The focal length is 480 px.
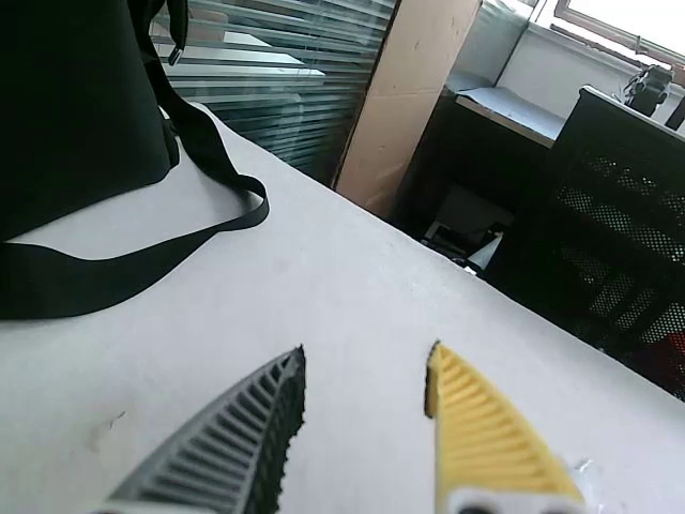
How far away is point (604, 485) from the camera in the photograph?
310 millimetres

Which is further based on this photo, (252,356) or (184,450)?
(252,356)

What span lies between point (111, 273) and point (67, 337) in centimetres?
5.6

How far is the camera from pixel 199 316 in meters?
0.307

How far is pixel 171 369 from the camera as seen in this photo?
266mm

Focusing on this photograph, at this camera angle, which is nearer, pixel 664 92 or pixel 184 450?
pixel 184 450

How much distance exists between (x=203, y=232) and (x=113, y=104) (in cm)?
10.7

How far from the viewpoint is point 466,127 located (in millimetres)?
1706

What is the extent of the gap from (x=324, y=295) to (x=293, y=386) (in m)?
0.254

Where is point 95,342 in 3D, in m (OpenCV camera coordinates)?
(-0.134, 0.045, 0.264)

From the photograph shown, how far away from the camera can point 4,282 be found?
0.854 feet

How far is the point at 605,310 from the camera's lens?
587 mm

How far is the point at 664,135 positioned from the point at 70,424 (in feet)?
1.669

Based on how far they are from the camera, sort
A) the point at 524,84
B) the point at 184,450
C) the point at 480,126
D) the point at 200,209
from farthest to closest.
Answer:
the point at 524,84 → the point at 480,126 → the point at 200,209 → the point at 184,450

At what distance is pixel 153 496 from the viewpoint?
8.3cm

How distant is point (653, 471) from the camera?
1.108ft

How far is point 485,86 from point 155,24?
176.8cm

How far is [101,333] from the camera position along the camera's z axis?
0.884ft

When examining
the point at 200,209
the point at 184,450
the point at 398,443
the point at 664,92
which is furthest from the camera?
the point at 664,92

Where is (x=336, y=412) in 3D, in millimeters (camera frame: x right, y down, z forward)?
(-4, 90, 282)

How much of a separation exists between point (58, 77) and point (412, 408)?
0.290 meters

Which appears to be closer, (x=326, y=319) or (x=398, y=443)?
(x=398, y=443)

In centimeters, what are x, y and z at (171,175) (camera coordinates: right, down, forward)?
(-15.5, -7.6, 43.7)
